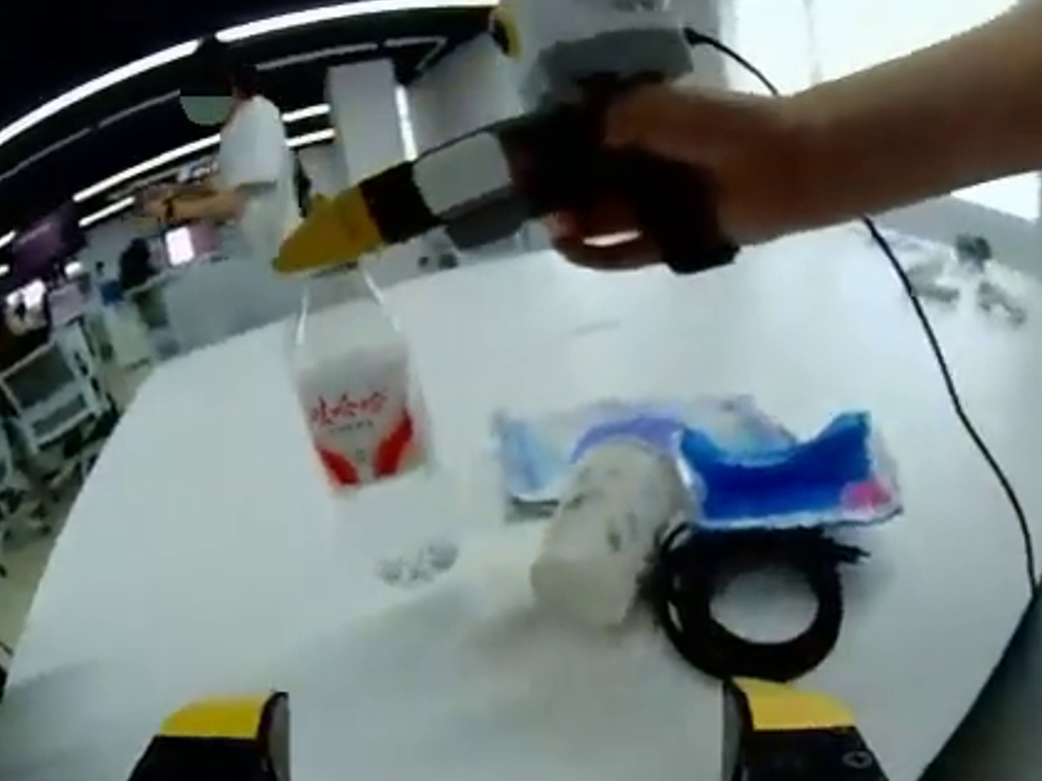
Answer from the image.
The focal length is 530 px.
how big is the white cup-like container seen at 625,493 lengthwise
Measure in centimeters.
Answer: 9.8 cm
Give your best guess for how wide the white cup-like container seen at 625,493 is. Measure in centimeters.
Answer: 5.2 cm
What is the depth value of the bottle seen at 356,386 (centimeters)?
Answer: 20.6 cm
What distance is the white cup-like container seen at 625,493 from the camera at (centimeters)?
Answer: 25.7 cm
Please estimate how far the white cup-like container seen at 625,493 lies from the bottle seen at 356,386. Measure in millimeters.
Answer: 139 mm
